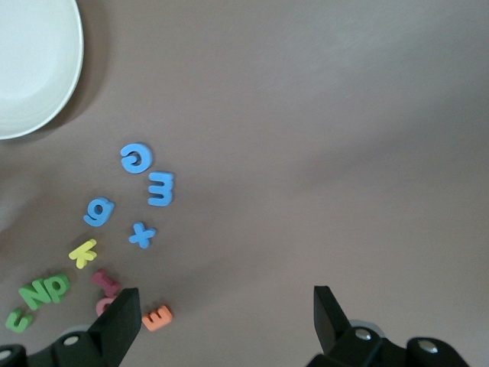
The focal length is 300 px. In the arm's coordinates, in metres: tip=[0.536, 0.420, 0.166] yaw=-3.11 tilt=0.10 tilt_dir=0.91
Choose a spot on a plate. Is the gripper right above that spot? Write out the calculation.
Plate: at (41, 32)
Spot straight below the gripper: (244, 210)
Error right in the picture ≈ -0.199 m
Error up in the picture ≈ 0.185 m
Picture right, in the arm's axes = (cos(yaw), sin(yaw)) = (cos(-3.11), sin(-3.11)) = (-1.000, -0.032)
Picture up, in the arm's axes = (-sin(yaw), cos(yaw)) = (0.032, -1.000)
Move = error right · picture right + error up · picture up = -0.199 · (-1.000, -0.032) + 0.185 · (0.032, -1.000) = (0.205, -0.179) m
New position = tip + move = (0.536, 0.420) + (0.205, -0.179) = (0.741, 0.241) m
Length of the move = √(0.205² + (-0.179)²) = 0.272 m
Lined up (within 0.02 m)? 0.272 ≥ 0.02, so no
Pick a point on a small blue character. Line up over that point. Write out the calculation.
Small blue character: at (99, 212)
Spot straight below the gripper: (244, 210)
Error right in the picture ≈ -0.161 m
Error up in the picture ≈ -0.001 m
Picture right, in the arm's axes = (cos(yaw), sin(yaw)) = (cos(-3.11), sin(-3.11)) = (-1.000, -0.032)
Picture up, in the arm's axes = (-sin(yaw), cos(yaw)) = (0.032, -1.000)
Move = error right · picture right + error up · picture up = -0.161 · (-1.000, -0.032) + (-0.001) · (0.032, -1.000) = (0.161, 0.006) m
New position = tip + move = (0.536, 0.420) + (0.161, 0.006) = (0.697, 0.426) m
Length of the move = √(0.161² + 0.006²) = 0.161 m
Lined up before the move (within 0.02 m)? 0.161 ≥ 0.02, so no
